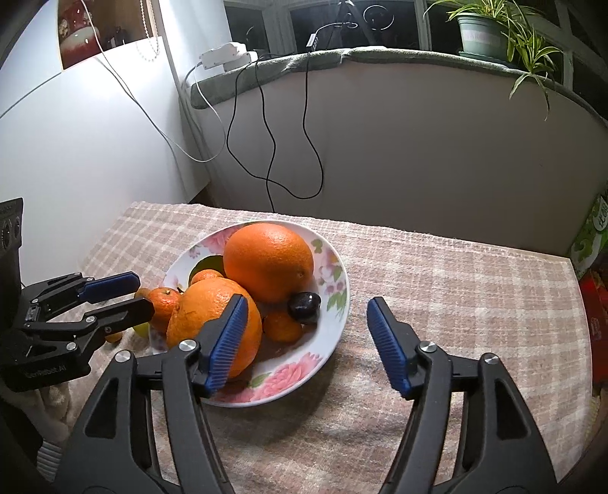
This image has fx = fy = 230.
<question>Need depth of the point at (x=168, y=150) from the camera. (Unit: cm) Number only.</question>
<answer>53.0</answer>
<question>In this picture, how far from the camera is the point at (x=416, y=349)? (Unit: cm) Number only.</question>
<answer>7.2</answer>
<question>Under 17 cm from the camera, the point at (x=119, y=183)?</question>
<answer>no</answer>
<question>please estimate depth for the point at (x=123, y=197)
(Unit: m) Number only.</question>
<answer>0.430</answer>
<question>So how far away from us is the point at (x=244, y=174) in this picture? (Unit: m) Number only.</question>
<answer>0.631</answer>
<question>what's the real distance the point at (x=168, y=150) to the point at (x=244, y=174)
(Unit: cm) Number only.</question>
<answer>23.3</answer>
